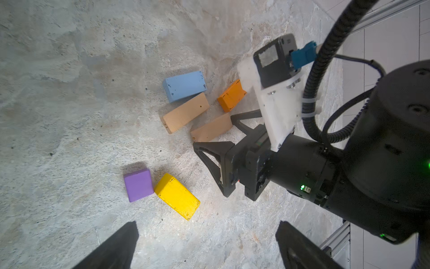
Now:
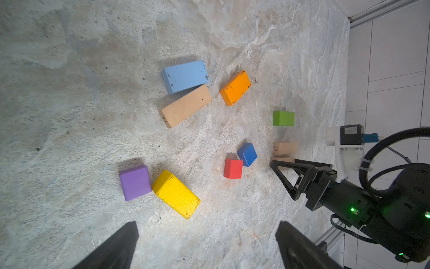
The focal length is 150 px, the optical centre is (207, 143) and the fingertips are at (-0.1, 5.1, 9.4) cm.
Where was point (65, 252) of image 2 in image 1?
[73, 251]
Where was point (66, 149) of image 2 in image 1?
[76, 154]
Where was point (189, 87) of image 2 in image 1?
[188, 96]
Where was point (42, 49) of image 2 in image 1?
[57, 65]
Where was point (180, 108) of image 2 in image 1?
[180, 115]
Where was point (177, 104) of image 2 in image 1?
[177, 111]
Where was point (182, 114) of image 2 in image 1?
[182, 120]
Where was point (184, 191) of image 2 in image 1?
[184, 192]
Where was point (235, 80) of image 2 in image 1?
[231, 87]
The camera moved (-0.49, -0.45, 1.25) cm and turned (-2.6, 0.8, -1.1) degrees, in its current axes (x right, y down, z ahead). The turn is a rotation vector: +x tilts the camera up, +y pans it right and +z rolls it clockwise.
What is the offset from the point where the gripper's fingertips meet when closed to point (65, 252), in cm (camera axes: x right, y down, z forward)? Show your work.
Same point in image 1: (73, 251)
Lens distortion: small, but non-square pixels can throw off triangulation
Estimated depth ≈ 15.3 cm
Right of the camera ≈ -14.5 cm
Down from the camera ≈ 10.5 cm
Offset = (right, down, depth) - fingertips = (-14.5, 10.5, 15.3) - (-0.1, 5.1, 9.4) = (-14.4, 5.4, 5.9) cm
Between the fingers? no
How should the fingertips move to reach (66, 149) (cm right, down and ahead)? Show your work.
Same point in image 1: (76, 154)
Lens distortion: small
Corrected for the turn = (76, 154) rotated by (2.6, -0.8, 1.1) degrees = (72, 145)
Parallax in x = 72 - 66 = 6 px, too small to triangulate
Estimated depth ≈ 14.9 cm
Right of the camera = (x - centre x) × depth / focal length = (66 - 207) × 14.9 / 150 = -14.0 cm
Down from the camera = (y - centre y) × depth / focal length = (149 - 143) × 14.9 / 150 = 0.6 cm
Offset = (right, down, depth) - fingertips = (-14.0, 0.6, 14.9) - (-0.1, 5.1, 9.4) = (-13.9, -4.5, 5.5) cm
Between the fingers? no
